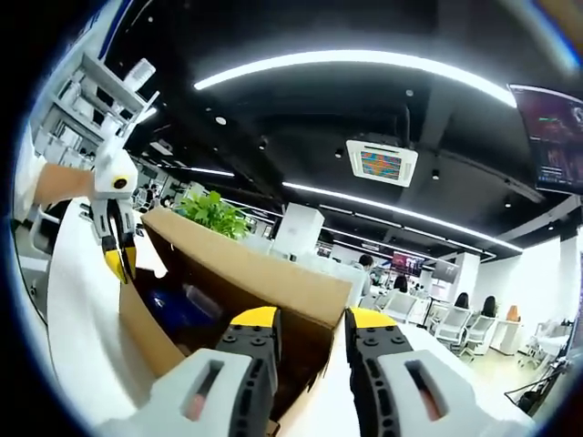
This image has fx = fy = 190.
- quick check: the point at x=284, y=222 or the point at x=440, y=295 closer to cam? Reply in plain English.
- Of the point at x=440, y=295 and the point at x=284, y=222, the one nearer the lens is the point at x=440, y=295.
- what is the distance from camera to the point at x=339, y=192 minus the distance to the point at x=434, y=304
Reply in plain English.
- The offset in depth of the point at x=339, y=192 relative to the point at x=434, y=304 is 4.8 feet.
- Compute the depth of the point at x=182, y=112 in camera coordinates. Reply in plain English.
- In this image, the depth of the point at x=182, y=112 is roughly 9.2 feet.
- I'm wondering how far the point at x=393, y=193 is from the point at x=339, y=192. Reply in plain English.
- The direct distance between the point at x=339, y=192 and the point at x=393, y=193 works out to 4.1 feet.
